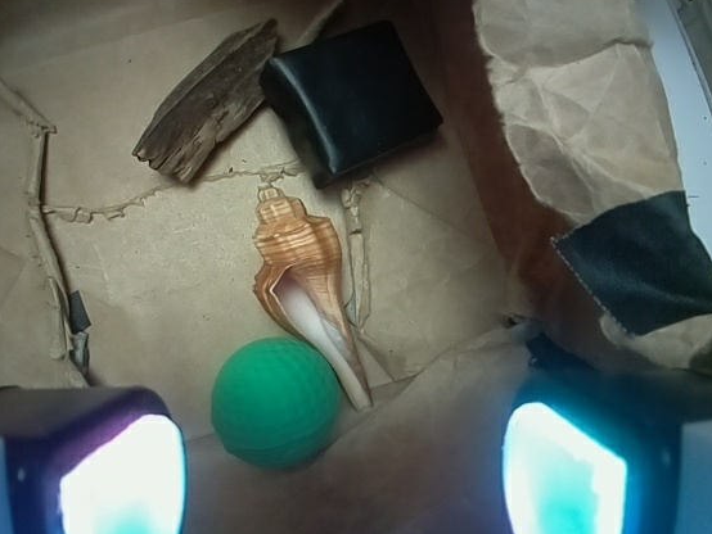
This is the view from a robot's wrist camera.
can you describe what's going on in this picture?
a gripper's two glowing fingertips reach in from the bottom corners over a surface covered in brown paper. a green ball, an orange-tan seashell, a black block and a rough piece of wood or bark are lying on it. there's also crumpled paper with a patch of black tape on the right.
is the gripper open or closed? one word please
open
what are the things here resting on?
they're resting on creased brown paper.
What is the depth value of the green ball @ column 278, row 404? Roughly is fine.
The green ball @ column 278, row 404 sits 121 millimeters from the camera.
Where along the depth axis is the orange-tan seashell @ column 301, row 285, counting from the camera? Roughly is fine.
The orange-tan seashell @ column 301, row 285 sits 134 millimeters from the camera.
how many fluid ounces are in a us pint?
16 fluid ounces
